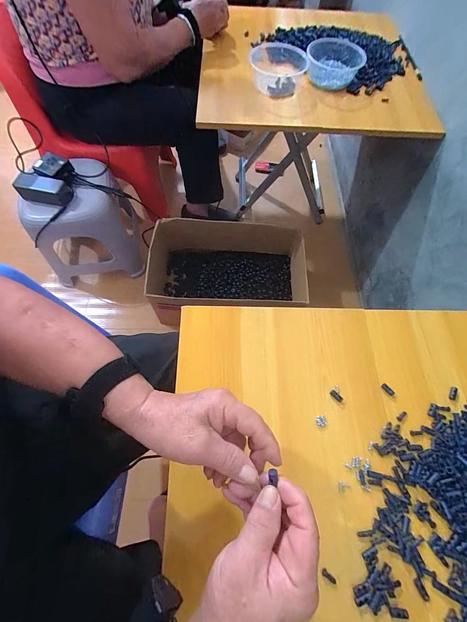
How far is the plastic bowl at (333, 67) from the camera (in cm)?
68.6
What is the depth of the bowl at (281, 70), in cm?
69.3
